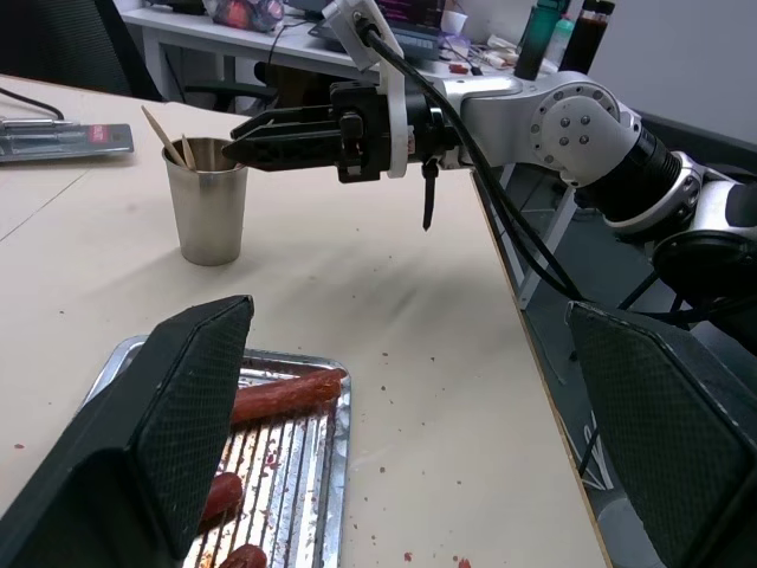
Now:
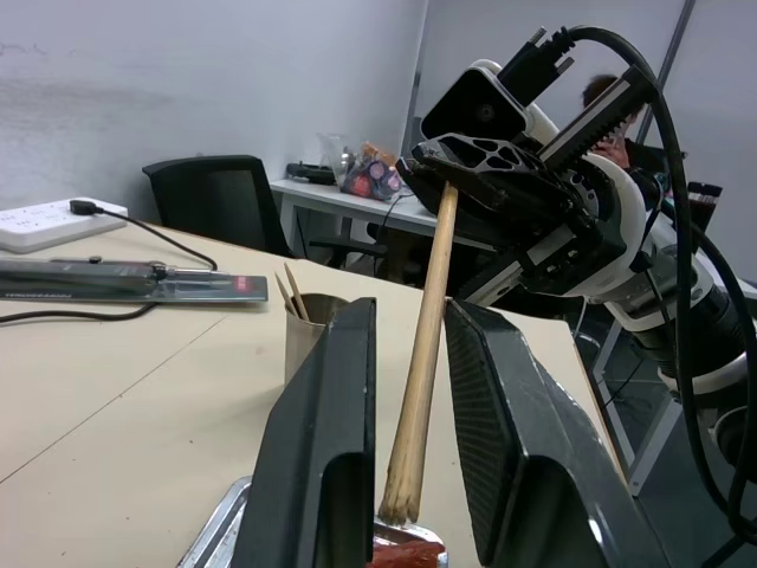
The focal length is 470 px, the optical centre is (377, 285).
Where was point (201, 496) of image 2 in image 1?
[83, 364]
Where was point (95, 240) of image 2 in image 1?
out of view
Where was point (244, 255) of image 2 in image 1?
[97, 100]
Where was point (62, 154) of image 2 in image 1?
out of view
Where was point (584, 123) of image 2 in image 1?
moved
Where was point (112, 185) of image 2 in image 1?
out of view
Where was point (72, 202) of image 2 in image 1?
out of view
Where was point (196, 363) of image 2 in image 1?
[56, 229]
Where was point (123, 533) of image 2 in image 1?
out of view
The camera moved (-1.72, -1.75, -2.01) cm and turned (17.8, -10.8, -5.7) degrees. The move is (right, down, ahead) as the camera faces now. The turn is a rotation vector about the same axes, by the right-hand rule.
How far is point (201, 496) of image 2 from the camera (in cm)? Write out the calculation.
In image 1: (83, 364)
Lens distortion: small
Corrected for the turn = (83, 364) rotated by (-17.8, 10.8, 5.7) degrees = (161, 485)
Disparity in x = 161 − 201 = -40 px
Pixels from centre = 161 − 377 = -216 px
Depth = (focal length × move right − pixels from centre × move ahead) / disparity = (470 × (-1.72) − (-216) × (-2.01)) / (-40) = (-808.4 − 434.16) / (-40) = -1242.56 / (-40) = 31.1 cm
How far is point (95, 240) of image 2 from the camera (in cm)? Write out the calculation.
In image 1: out of view, so can't triangulate
Depth by eye ≈ 70.1 cm
